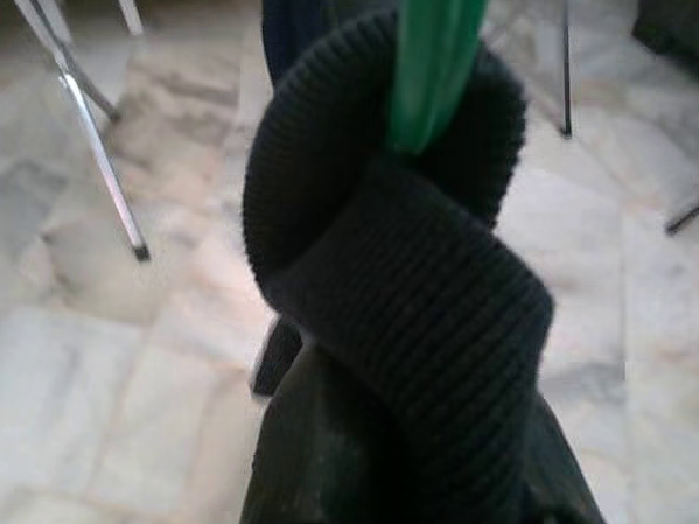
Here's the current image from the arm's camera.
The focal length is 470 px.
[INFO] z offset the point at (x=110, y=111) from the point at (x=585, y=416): 22.7 cm
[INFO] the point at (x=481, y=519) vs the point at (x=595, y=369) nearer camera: the point at (x=481, y=519)
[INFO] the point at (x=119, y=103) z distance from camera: 109.3 cm
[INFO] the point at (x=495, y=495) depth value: 7.2 cm
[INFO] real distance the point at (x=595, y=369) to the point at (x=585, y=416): 8.8 cm
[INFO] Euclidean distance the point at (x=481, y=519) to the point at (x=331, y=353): 3.6 cm
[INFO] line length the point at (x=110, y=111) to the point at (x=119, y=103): 11.9 cm
